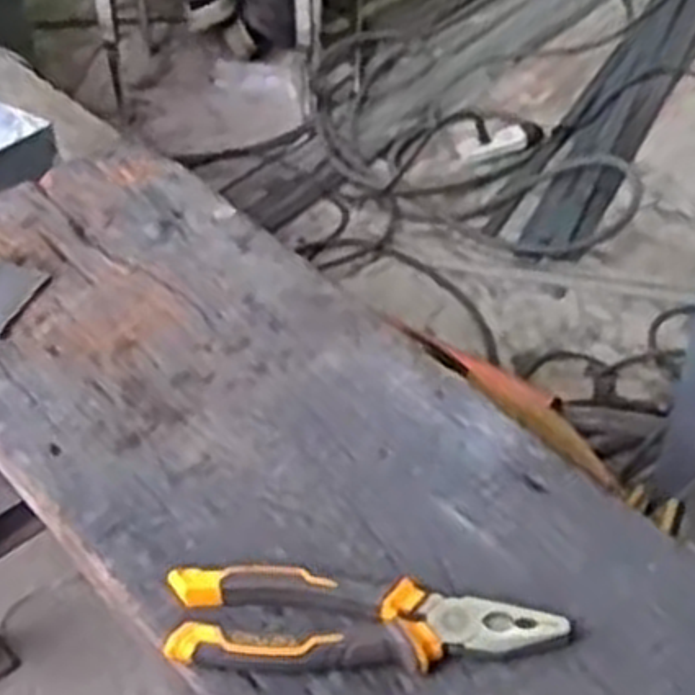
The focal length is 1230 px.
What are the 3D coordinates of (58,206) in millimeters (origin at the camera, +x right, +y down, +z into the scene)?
(-214, -104, 892)

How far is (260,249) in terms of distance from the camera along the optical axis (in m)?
0.857

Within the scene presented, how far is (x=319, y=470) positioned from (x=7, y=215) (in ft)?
1.115

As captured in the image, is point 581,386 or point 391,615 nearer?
point 391,615

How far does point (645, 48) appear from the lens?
7.610ft

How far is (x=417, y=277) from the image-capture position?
1862mm

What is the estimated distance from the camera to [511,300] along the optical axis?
1.827m

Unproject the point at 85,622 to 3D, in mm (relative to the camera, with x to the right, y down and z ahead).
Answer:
(-238, 250, 1095)

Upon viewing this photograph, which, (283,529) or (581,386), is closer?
(283,529)

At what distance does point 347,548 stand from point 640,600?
151 mm

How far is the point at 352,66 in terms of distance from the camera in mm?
2239

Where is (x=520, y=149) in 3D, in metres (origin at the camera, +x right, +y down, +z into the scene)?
(0.282, -0.325, 2.072)

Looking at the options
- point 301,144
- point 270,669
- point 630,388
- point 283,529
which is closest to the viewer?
point 270,669

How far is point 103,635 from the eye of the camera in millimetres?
1078

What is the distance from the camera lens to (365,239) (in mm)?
1921

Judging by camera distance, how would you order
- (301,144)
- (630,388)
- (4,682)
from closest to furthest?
(4,682) < (630,388) < (301,144)

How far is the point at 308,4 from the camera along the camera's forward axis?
2.073 metres

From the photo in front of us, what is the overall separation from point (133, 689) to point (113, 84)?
1424 mm

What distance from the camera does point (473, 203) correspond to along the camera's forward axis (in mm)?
1986

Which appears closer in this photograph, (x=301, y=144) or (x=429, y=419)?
(x=429, y=419)

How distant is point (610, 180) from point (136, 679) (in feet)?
4.085

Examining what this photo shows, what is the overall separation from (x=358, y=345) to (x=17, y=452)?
22.3 cm

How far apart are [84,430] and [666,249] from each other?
1374 millimetres
